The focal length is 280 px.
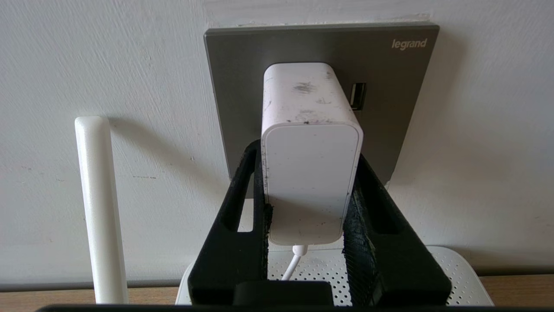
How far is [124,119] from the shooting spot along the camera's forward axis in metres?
0.143

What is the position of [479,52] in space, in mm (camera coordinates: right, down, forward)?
(87, -46, 120)

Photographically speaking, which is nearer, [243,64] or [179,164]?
[243,64]

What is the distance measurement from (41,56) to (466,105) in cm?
19.8

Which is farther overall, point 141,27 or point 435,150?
point 435,150

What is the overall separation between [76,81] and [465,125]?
0.630 feet

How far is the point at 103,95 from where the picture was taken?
13.4cm

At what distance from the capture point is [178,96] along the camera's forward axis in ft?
0.444

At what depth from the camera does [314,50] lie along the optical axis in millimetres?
103

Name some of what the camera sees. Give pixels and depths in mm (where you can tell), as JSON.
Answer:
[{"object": "adapter", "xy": [309, 173]}, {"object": "wall socket", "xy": [389, 87], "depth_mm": 113}, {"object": "router", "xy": [454, 269]}]

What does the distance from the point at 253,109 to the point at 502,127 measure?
131 mm

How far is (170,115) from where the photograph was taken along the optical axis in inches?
5.60

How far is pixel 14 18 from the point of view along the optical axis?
0.368 feet

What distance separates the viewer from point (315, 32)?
0.100 meters

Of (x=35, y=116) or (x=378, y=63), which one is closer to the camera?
(x=378, y=63)

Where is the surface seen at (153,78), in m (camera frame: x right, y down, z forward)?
(-0.057, -0.038, 0.129)

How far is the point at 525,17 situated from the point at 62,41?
7.48 inches

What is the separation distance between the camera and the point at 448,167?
0.544ft
